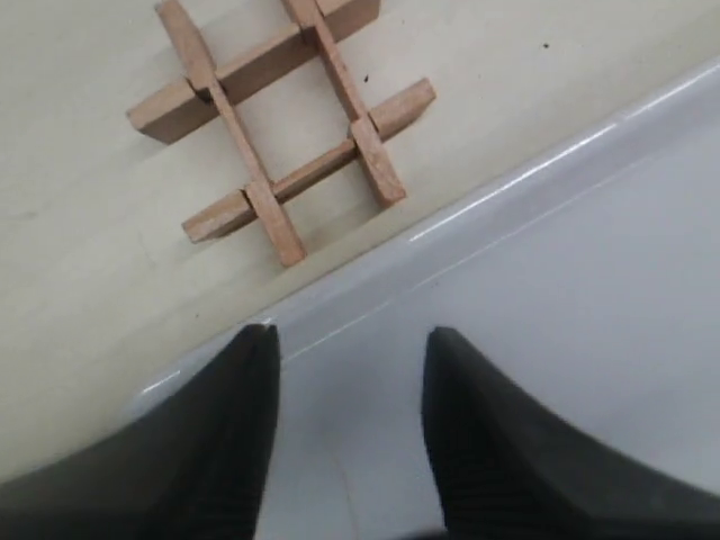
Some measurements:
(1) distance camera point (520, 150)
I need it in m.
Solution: 0.167 metres
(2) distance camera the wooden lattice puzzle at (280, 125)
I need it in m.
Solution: 0.167 metres
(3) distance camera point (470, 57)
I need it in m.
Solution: 0.167 metres
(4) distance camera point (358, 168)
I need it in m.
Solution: 0.167 metres
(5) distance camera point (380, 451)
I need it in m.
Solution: 0.167 metres
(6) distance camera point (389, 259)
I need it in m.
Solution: 0.166 metres
